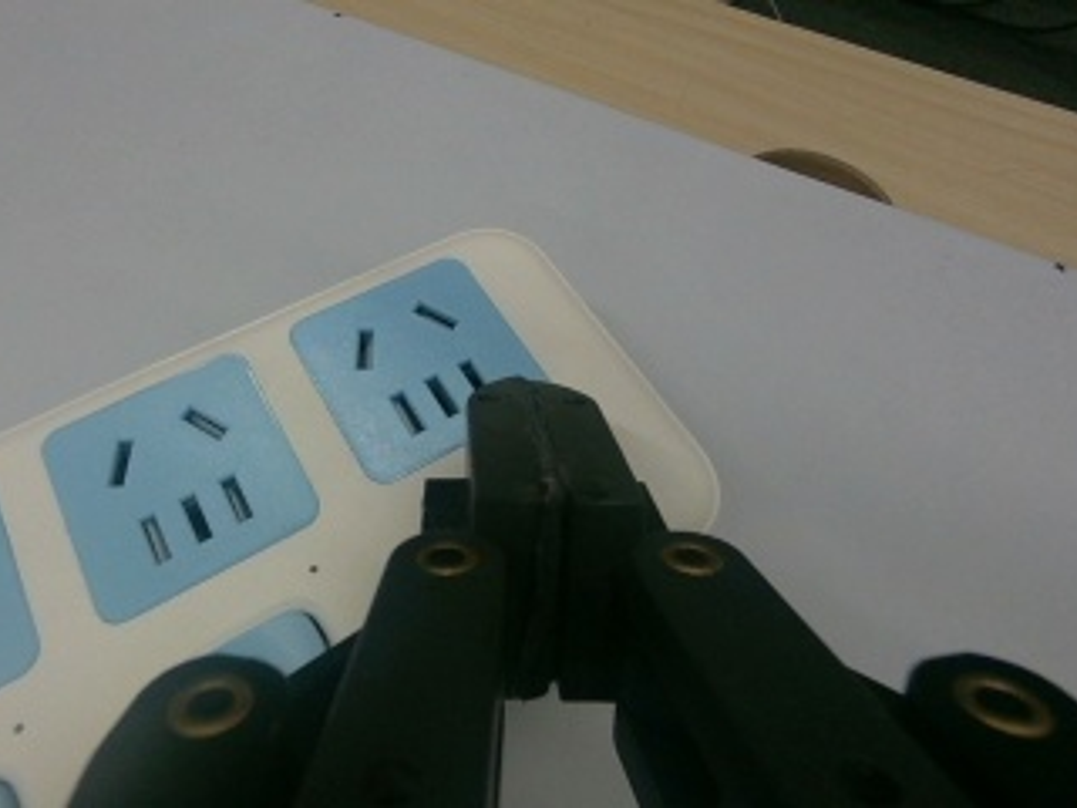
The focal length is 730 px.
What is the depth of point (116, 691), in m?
0.096
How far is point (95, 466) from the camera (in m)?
0.111
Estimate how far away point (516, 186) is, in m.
0.183
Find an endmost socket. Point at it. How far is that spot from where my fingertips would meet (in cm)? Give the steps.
Where the fingertips would meet: pixel (517, 446), depth ≈ 11.2 cm
Endmost socket: pixel (422, 365), depth ≈ 12.1 cm
Forward = object depth − fingertip depth = 12.1 − 11.2 = 0.9 cm
Right of the fingertips ≈ -1.5 cm
Down from the fingertips ≈ -1.3 cm
Distance = √(forward² + right² + down²) = √(0.9² + (-1.5)² + (-1.3)²) = 2.2 cm
